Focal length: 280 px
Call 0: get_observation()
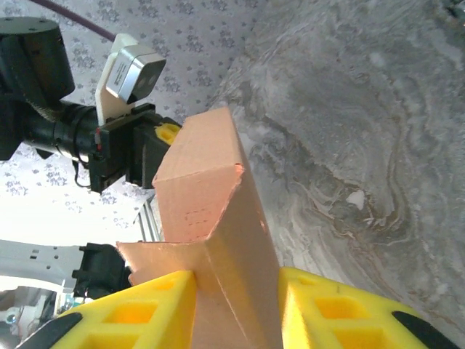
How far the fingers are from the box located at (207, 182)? Roughly 39 mm.
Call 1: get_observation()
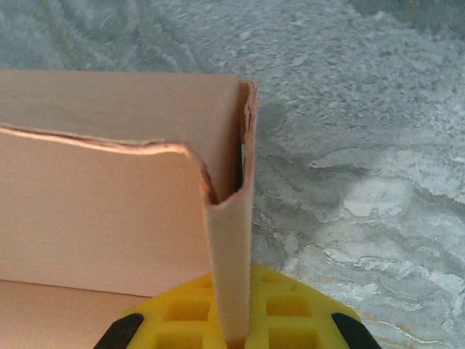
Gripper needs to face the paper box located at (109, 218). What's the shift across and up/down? Left 47 mm, up 13 mm.
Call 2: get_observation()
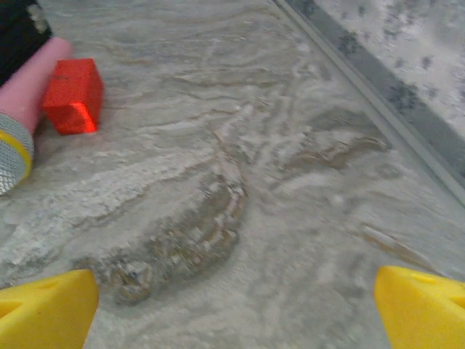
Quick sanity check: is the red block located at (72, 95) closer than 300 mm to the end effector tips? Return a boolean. True
